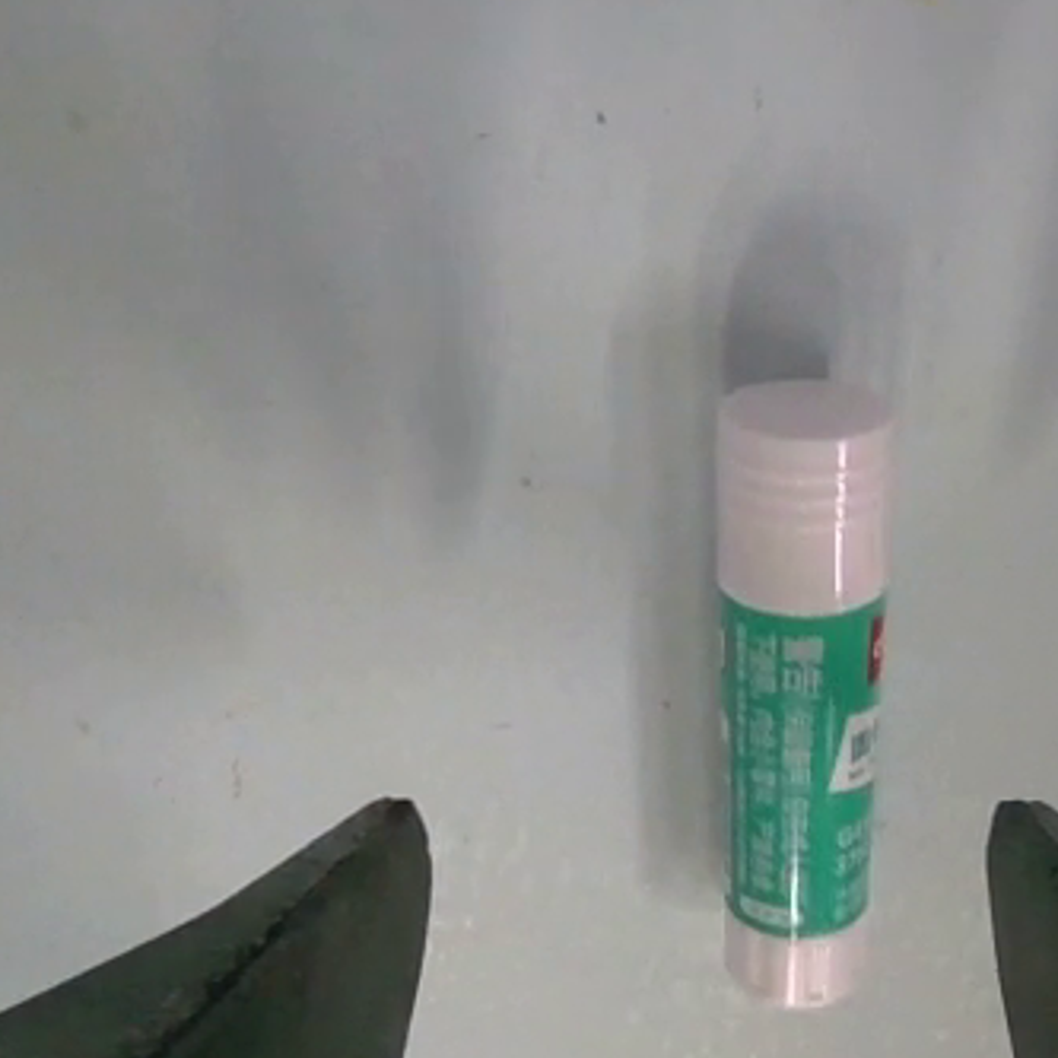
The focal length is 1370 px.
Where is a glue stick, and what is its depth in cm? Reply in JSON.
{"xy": [805, 430], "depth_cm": 14.6}
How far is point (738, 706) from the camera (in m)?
0.16
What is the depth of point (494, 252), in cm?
14.7
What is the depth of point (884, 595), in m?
0.16
